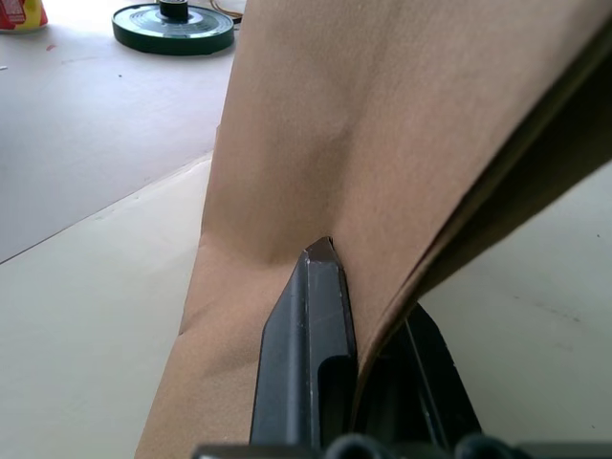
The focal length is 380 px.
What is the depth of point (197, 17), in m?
0.373
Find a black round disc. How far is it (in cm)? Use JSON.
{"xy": [141, 28], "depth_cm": 33.2}
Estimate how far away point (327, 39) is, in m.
0.095
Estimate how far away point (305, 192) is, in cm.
10.9
